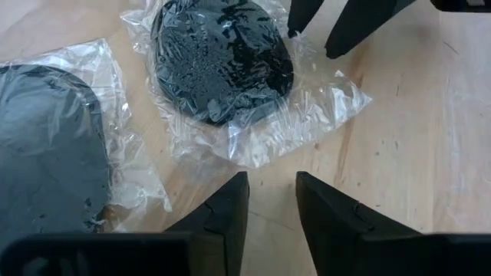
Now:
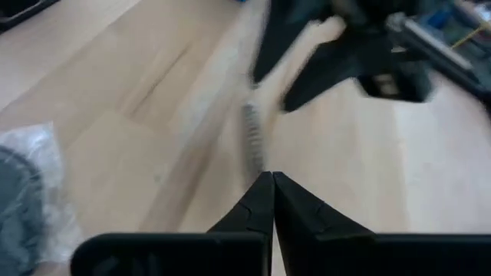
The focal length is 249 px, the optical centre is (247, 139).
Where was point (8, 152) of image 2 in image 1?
[24, 69]
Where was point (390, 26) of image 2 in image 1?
moved
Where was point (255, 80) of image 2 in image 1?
moved
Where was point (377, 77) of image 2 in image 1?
moved
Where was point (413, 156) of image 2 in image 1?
out of view
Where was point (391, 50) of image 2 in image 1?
moved
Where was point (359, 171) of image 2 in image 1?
out of view
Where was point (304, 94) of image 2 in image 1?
moved
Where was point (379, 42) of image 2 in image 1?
moved
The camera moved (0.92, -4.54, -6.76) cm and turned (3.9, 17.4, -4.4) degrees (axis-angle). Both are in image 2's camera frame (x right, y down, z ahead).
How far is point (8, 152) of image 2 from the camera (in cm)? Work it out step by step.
Same point in image 1: (24, 69)
Lens distortion: small
Corrected for the turn = (24, 69) rotated by (-3.9, -17.4, 4.4) degrees = (-152, 33)
Disparity in x = -152 - 8 = -160 px
Pixels from centre = -152 - 247 = -399 px
Depth = (focal length × move right - pixels from centre × move ahead) / disparity = (249 × 0.92 - (-399) × (-6.76)) / (-160) = (229.08 - 2697.24) / (-160) = -2468.16 / (-160) = 15.4 cm
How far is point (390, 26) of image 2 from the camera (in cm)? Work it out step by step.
Same point in image 1: it moved, so can't triangulate
Estimated depth ≈ 15.7 cm
